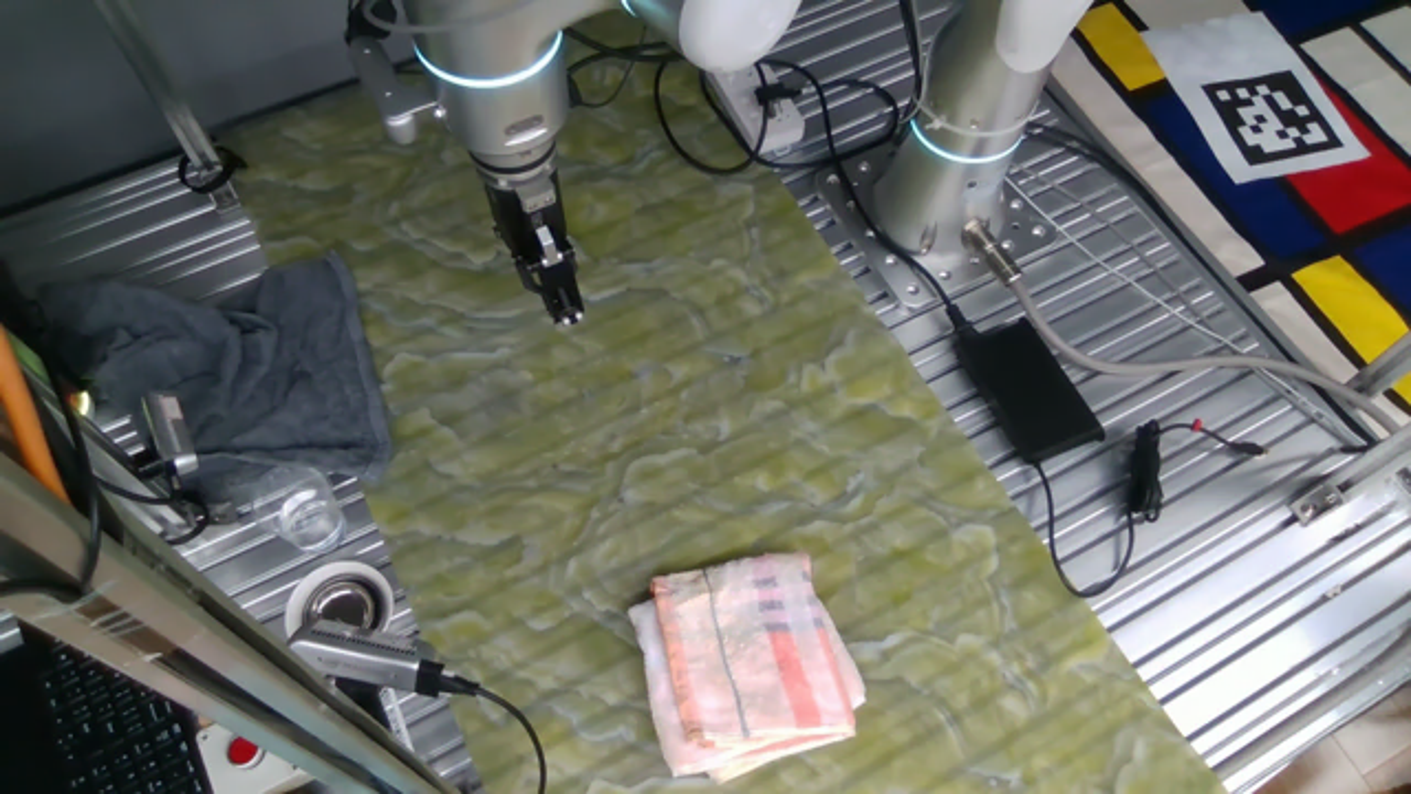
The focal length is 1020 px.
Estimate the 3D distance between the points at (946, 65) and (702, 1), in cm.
47.2
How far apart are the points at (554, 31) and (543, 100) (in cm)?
4.9
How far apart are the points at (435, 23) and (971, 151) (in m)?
0.622
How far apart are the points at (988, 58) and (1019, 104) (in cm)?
7.7
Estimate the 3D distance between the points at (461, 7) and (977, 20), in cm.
52.4
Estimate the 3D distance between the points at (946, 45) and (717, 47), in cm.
45.0
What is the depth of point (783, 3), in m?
0.641
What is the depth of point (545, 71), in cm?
69.9
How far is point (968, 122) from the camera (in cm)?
103.4
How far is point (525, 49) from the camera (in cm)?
66.7
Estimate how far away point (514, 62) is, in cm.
67.0
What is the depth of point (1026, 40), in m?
0.925
